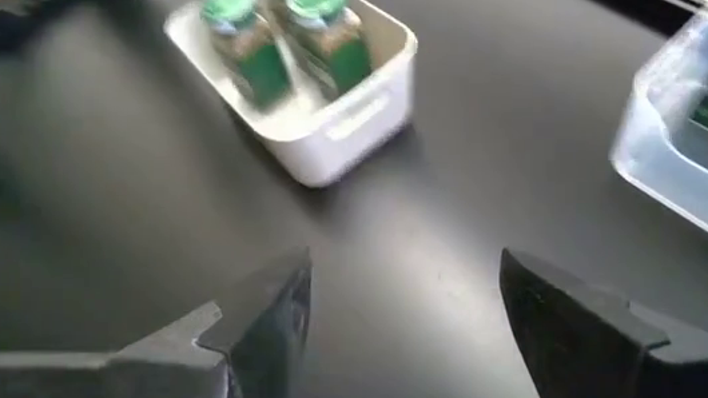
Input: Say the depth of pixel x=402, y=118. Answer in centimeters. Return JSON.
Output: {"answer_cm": 37.2}
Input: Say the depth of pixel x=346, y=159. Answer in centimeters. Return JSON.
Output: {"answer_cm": 35.4}
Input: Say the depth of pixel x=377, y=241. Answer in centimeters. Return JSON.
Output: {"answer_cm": 33.1}
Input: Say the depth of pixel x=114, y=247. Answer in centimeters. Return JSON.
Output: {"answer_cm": 37.3}
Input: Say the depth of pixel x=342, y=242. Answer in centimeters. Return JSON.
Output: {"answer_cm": 33.6}
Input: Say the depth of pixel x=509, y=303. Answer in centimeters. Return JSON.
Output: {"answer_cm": 9.9}
